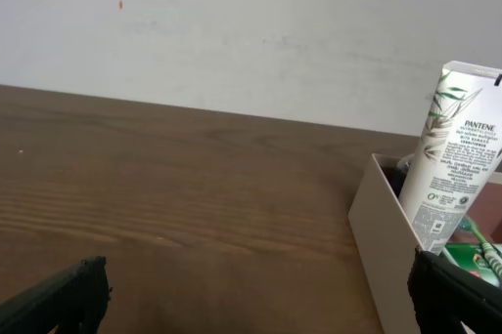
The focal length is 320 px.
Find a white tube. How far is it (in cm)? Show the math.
Pixel: (488, 99)
Edge pixels: (425, 120), (495, 168)
Apparent size = sqrt((495 - 425)^2 + (168 - 120)^2) = 85 px
True size: about 6.5 cm
Depth = focal length * true size / apparent size = 320 * 6.5 / 85 = 24.5 cm
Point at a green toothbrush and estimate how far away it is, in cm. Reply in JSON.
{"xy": [501, 270], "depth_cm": 30.0}
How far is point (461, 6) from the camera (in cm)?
52.8
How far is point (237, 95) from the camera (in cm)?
60.2
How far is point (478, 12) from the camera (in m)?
0.535
